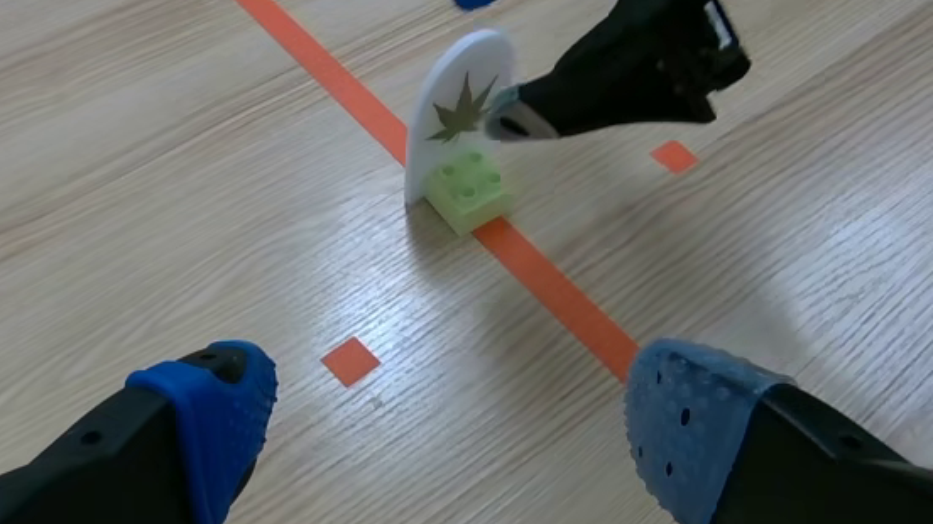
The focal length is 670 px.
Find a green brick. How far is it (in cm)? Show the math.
Location: (465, 193)
Endpoints: (436, 209), (499, 176)
Span in the image = √((499 - 436)² + (209 - 176)²) = 71 px
Physical span ≈ 3.5 cm
Depth = focal length × physical span / span in the image = 670 × 3.5 / 71 = 33.0 cm
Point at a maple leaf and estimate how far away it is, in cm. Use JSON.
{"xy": [462, 119], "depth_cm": 30.5}
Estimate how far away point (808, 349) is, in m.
0.297
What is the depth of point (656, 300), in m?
0.311
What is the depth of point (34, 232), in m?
0.340
